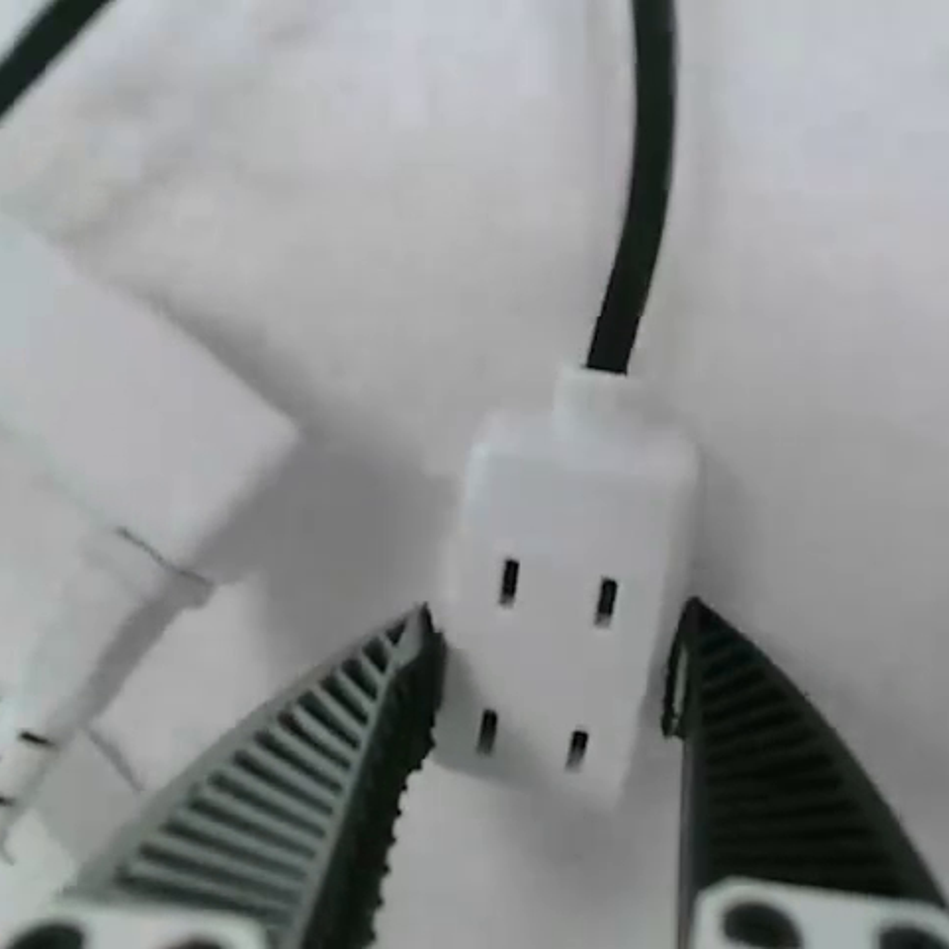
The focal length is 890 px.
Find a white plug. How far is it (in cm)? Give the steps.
Pixel: (564, 592)
Opposite edges: (523, 783), (612, 376)
Apparent size = √((612 − 523)² + (783 − 376)²) = 417 px
True size ≈ 5.8 cm
Depth = focal length × true size / apparent size = 890 × 5.8 / 417 = 12.4 cm
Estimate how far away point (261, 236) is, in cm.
13.0
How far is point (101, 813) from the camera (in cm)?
15.4
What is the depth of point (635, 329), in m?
0.12
